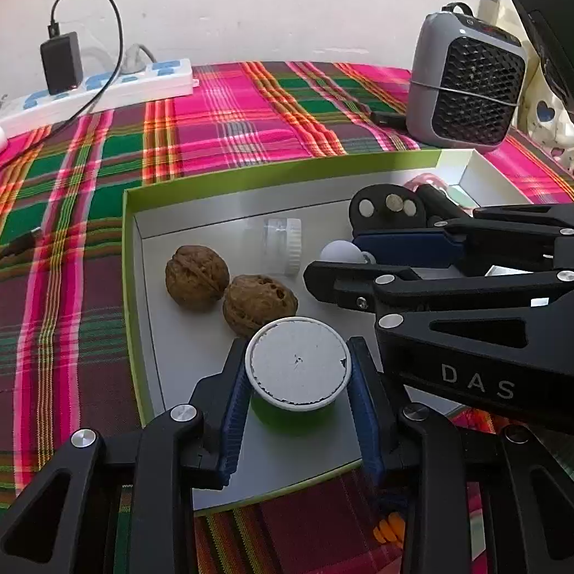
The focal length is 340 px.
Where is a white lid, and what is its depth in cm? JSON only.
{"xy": [296, 358], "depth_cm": 10.5}
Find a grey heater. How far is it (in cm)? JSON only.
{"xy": [468, 71], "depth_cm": 23.1}
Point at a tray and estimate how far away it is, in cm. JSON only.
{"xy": [220, 211], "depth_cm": 18.3}
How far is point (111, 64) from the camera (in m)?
0.393
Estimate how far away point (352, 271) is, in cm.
13.3
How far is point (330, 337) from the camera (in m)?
0.111
